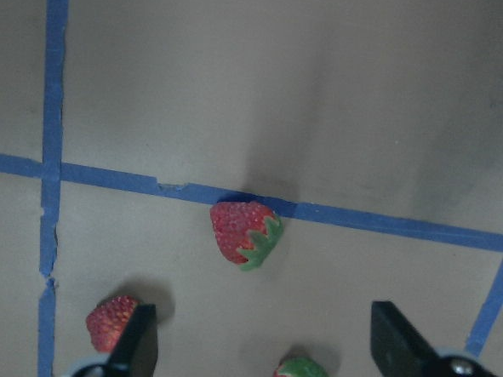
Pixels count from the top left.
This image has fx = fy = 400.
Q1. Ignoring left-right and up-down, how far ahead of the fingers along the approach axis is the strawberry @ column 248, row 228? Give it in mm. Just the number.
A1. 20

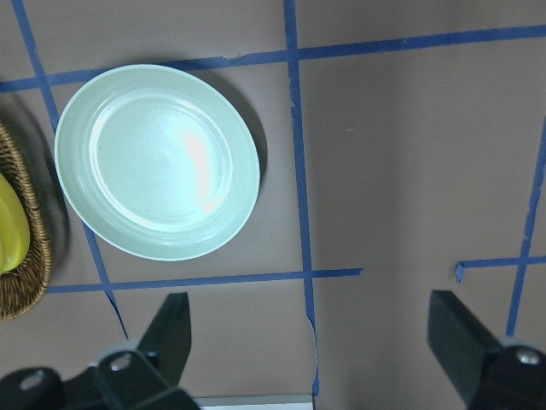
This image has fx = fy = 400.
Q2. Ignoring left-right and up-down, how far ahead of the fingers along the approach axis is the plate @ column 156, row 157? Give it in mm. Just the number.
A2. 245

